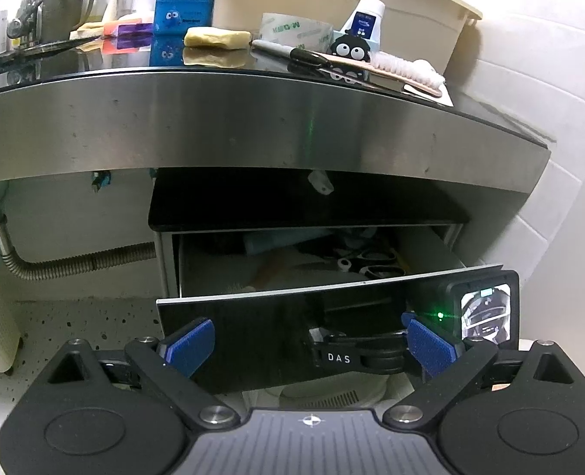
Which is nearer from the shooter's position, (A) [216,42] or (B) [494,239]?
(A) [216,42]

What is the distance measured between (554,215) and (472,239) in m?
0.163

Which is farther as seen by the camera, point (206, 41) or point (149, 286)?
point (149, 286)

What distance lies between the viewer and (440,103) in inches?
9.96

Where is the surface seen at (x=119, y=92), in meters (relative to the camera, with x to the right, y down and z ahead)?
(-0.114, -0.094, 0.172)

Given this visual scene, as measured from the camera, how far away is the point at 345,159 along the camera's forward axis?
25.5 centimetres

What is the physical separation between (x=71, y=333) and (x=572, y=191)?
3.963 feet

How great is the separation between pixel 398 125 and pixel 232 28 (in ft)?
0.860

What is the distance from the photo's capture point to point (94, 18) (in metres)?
0.436

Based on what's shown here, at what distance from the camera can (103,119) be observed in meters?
0.180

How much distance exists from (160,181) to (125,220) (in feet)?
1.499

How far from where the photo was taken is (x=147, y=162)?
8.31 inches

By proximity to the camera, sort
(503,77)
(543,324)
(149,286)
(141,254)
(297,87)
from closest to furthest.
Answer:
(297,87) < (543,324) < (503,77) < (141,254) < (149,286)

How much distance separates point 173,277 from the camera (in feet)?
1.226

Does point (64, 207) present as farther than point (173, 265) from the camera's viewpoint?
Yes

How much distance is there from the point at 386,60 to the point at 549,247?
12.68 inches

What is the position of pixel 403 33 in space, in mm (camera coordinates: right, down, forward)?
(159, -305, 388)

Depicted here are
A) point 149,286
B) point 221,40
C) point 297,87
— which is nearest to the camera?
point 297,87

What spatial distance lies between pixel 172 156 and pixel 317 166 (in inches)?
4.44

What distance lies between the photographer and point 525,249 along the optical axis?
14.72 inches

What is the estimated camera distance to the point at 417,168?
281 millimetres

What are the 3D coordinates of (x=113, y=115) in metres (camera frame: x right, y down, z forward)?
(-0.121, -0.082, 0.181)

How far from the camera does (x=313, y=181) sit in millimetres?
411
